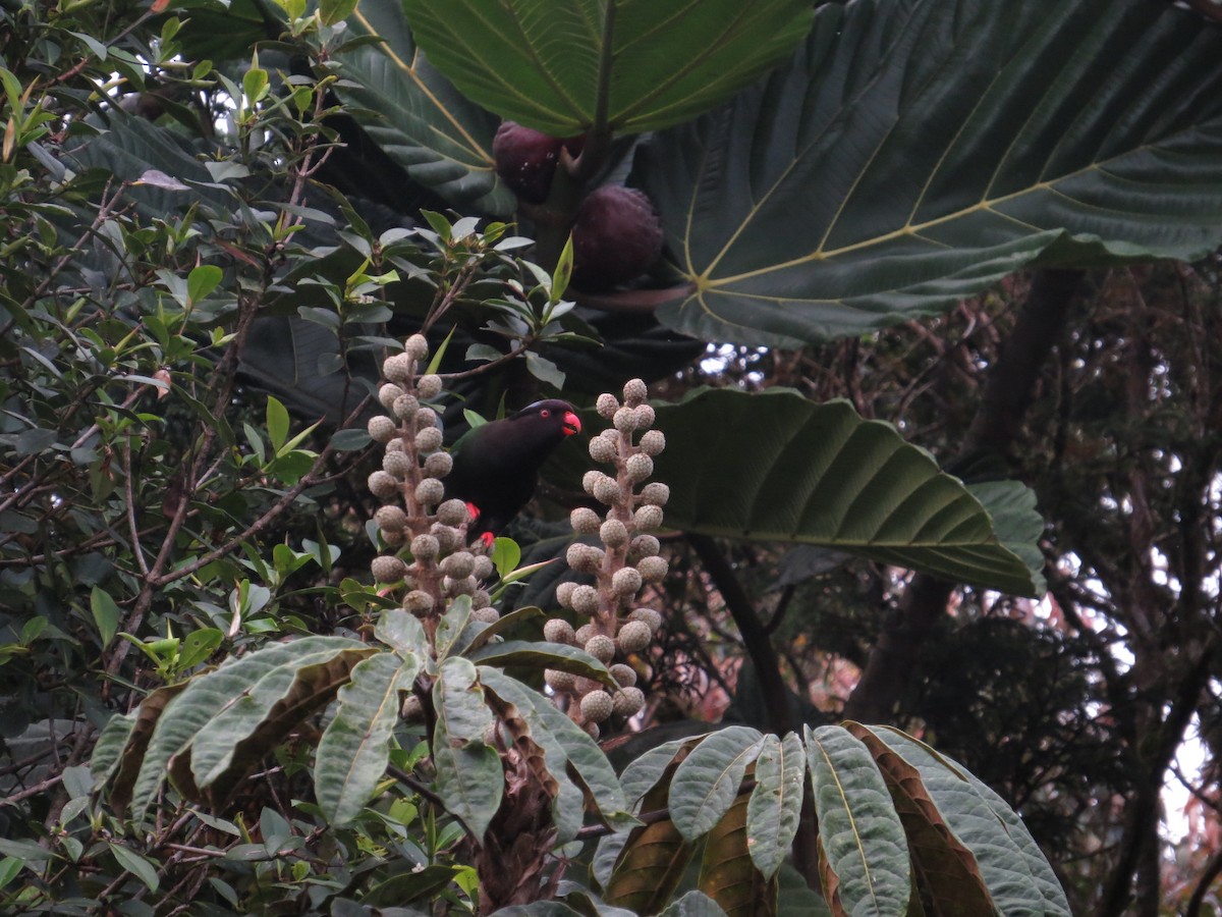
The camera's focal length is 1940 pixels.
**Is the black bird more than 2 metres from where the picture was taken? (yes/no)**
No

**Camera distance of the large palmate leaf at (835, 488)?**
1.73 metres

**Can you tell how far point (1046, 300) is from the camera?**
2.32 metres

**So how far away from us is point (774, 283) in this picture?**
1.88 metres

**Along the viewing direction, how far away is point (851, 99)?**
1.91 metres

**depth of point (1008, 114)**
1.86 metres

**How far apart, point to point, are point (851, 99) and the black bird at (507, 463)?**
0.69 metres

